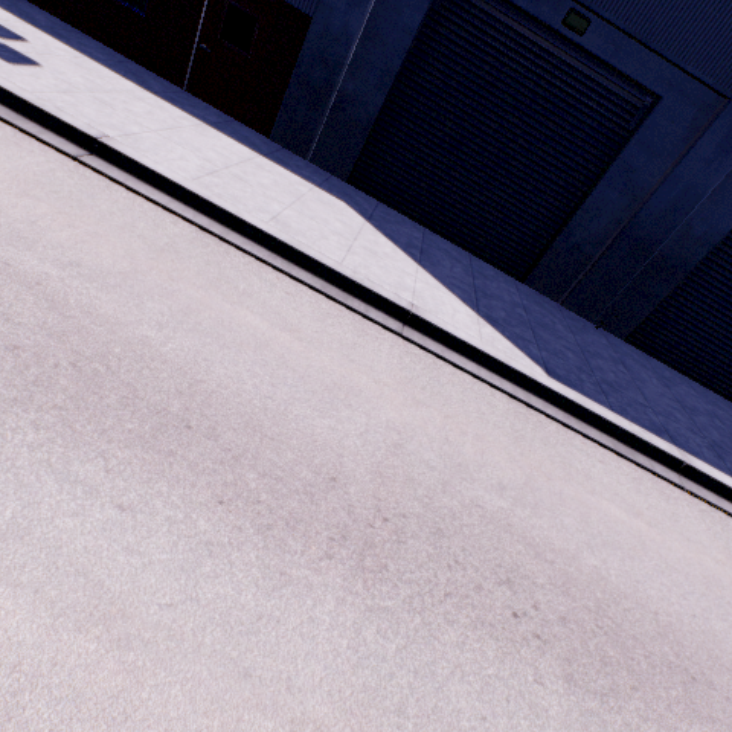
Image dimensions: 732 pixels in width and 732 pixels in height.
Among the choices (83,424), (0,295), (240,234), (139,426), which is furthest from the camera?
(240,234)

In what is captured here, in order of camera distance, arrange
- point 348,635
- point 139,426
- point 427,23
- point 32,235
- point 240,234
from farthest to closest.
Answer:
point 427,23 > point 240,234 > point 32,235 > point 139,426 > point 348,635

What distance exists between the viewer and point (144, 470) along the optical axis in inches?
131

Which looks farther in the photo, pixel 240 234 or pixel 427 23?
pixel 427 23

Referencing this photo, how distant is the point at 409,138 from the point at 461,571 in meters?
10.2

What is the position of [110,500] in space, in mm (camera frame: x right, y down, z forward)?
(-1654, 877, 3021)

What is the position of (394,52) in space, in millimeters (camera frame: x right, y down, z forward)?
(547, -6487, 10568)

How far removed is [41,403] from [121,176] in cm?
451

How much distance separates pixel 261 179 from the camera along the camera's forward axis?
349 inches

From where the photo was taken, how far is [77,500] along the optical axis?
2.91 m

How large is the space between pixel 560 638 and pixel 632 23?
36.3ft

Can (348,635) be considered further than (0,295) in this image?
No

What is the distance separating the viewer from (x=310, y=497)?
12.7 ft

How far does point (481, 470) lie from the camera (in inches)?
213

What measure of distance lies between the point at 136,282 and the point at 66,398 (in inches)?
75.4

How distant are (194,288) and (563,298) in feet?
31.9

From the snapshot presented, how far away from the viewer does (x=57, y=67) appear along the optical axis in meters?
8.25

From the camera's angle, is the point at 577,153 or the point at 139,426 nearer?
the point at 139,426

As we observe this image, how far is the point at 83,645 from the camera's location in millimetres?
2343

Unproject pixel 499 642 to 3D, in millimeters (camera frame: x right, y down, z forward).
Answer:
(1006, 2116, 3670)

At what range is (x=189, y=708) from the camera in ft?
7.75

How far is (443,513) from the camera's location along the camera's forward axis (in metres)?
4.53

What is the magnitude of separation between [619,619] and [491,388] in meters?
3.42
